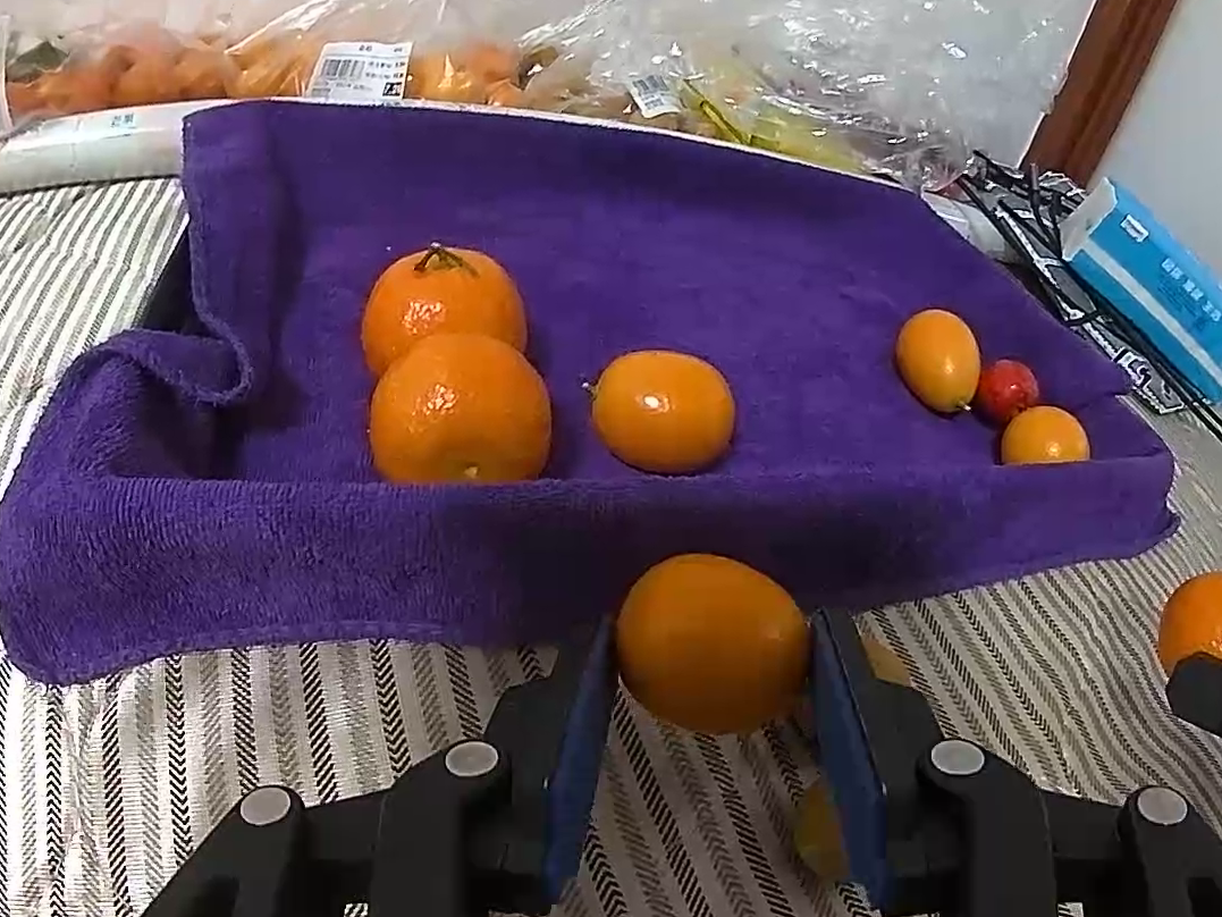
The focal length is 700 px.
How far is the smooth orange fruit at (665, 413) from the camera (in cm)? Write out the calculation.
Actual span ≈ 3.6 cm
Endpoints: (591, 413), (734, 413)
Apparent span = 734 − 591 = 143 px
Distance = focal length × actual span / apparent span = 700 × 3.6 / 143 = 17.6 cm
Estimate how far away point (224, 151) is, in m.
0.178
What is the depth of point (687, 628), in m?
0.108
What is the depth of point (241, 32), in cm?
26.5
